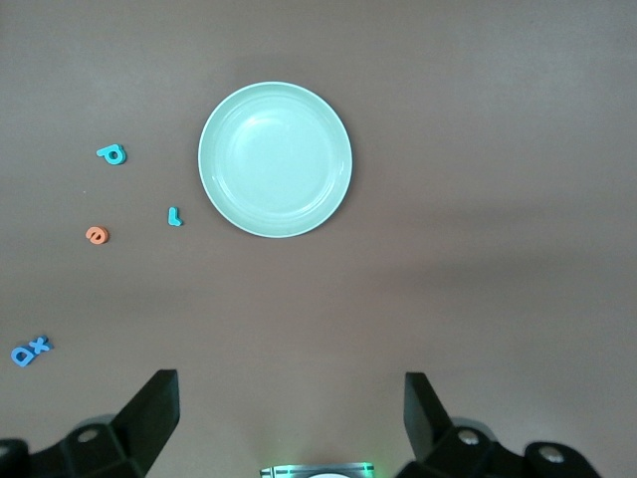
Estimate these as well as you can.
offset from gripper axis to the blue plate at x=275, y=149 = 0.047 meters to the left and 0.139 meters up
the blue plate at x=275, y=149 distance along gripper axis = 0.370 meters
